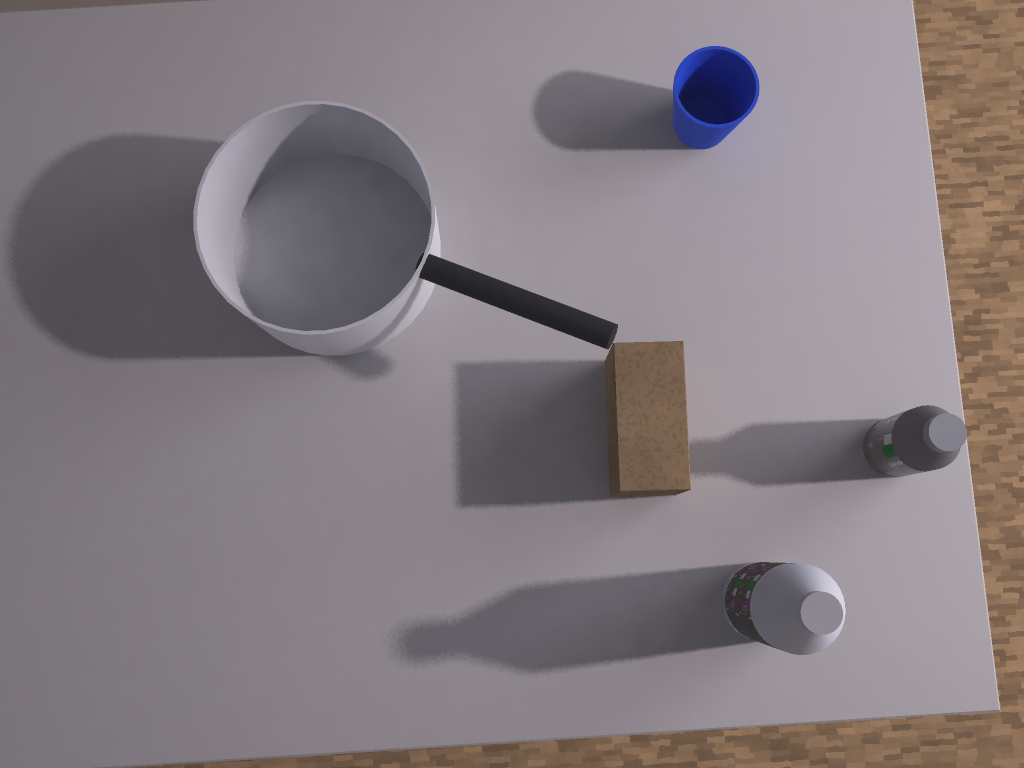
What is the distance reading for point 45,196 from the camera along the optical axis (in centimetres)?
105.0

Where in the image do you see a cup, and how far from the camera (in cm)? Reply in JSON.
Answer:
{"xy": [712, 95], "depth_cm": 105.1}

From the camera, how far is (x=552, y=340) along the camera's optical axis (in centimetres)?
102.8

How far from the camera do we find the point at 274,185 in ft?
3.43

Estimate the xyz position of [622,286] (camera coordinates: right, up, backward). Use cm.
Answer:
(10.2, 9.0, -103.5)

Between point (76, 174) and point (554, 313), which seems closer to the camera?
point (554, 313)

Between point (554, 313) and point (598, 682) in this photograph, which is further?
point (598, 682)

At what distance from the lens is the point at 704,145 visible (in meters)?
1.04

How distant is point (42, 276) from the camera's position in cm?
103.9

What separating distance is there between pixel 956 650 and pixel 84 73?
95.9 cm

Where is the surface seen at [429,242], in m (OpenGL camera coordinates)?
(-0.068, 0.116, -0.924)

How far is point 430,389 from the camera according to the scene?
1.02 metres

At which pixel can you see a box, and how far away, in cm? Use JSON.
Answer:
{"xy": [647, 419], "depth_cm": 92.4}

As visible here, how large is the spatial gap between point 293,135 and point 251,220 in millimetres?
96

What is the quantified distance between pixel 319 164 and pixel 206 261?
17.6cm

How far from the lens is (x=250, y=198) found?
41.01 inches

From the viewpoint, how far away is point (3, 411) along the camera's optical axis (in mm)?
1020

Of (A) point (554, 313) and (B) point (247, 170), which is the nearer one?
(A) point (554, 313)

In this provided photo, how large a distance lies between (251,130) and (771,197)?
47.4cm
